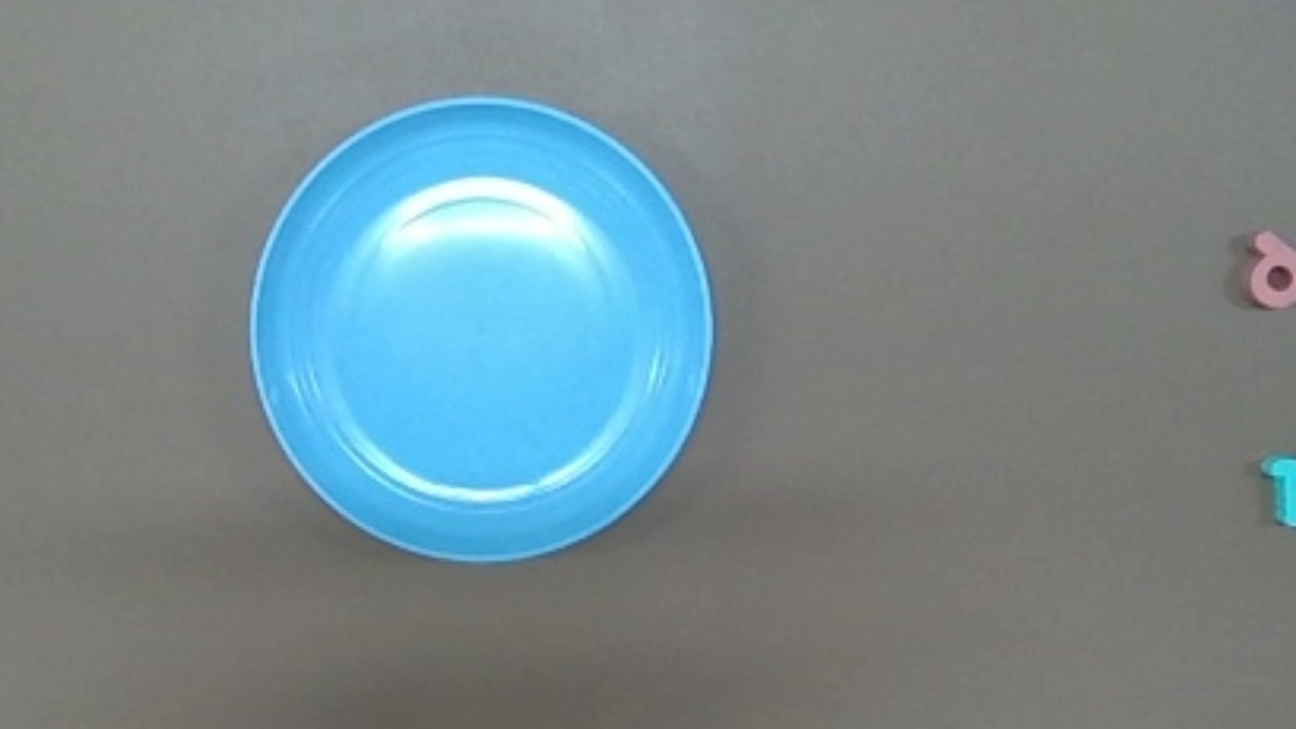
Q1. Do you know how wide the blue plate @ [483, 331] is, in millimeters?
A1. About 197 millimeters.

